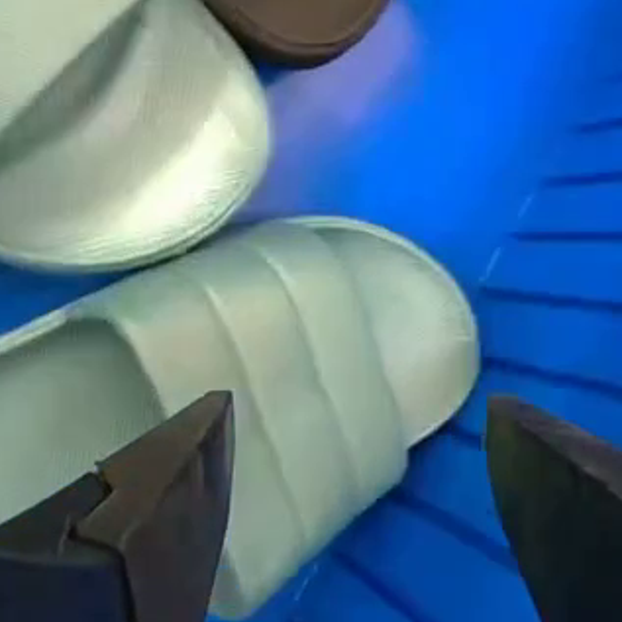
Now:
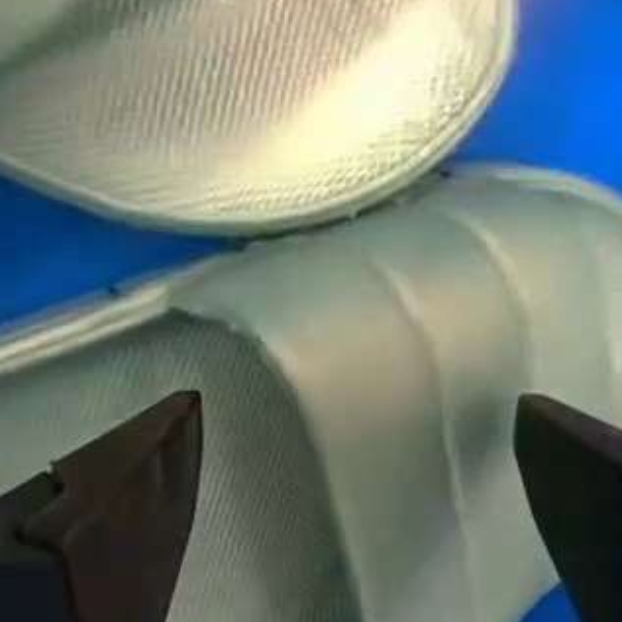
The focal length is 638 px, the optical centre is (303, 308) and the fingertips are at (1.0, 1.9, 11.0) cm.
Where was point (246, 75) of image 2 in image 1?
[107, 172]
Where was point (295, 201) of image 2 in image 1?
[142, 246]
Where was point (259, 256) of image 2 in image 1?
[125, 283]
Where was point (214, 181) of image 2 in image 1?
[92, 239]
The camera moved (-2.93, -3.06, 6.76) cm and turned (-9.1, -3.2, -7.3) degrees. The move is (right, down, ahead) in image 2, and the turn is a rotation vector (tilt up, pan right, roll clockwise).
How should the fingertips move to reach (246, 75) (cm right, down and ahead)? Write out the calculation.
Same point in image 1: (107, 172)
Lens distortion: small
With the camera's turn undone = (107, 172) rotated by (9.1, 3.2, 7.3) degrees = (162, 42)
Shift in x = 162 - 246 = -84 px
Pixels from centre = 162 - 303 = -141 px
Depth = (focal length * move right - pixels from centre * move ahead) / shift = (638 * (-2.93) - (-141) * 6.76) / (-84) = (-1869.34 - (-953.16)) / (-84) = -916.18 / (-84) = 10.9 cm
Right of the camera = (x - centre x) * depth / focal length = (246 - 303) * 10.9 / 638 = -1.0 cm
Down from the camera = (y - centre y) * depth / focal length = (75 - 308) * 10.9 / 638 = -4.0 cm
From the fingertips = (right, down, depth) - fingertips = (-1.0, -4.0, 10.9) - (1.0, 1.9, 11.0) = (-2.0, -5.9, -0.1) cm
Between the fingers? no
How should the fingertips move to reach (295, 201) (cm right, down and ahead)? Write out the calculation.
Same point in image 1: (142, 246)
Lens distortion: small
With the camera's turn undone = (142, 246) rotated by (9.1, 3.2, 7.3) degrees = (191, 125)
Shift in x = 191 - 295 = -104 px
Pixels from centre = 191 - 303 = -112 px
Depth = (focal length * move right - pixels from centre * move ahead) / shift = (638 * (-2.93) - (-112) * 6.76) / (-104) = (-1869.34 - (-757.12)) / (-104) = -1112.22 / (-104) = 10.7 cm
Right of the camera = (x - centre x) * depth / focal length = (295 - 303) * 10.7 / 638 = -0.1 cm
Down from the camera = (y - centre y) * depth / focal length = (201 - 308) * 10.7 / 638 = -1.8 cm
From the fingertips = (right, down, depth) - fingertips = (-0.1, -1.8, 10.7) - (1.0, 1.9, 11.0) = (-1.1, -3.7, -0.3) cm
Between the fingers? no
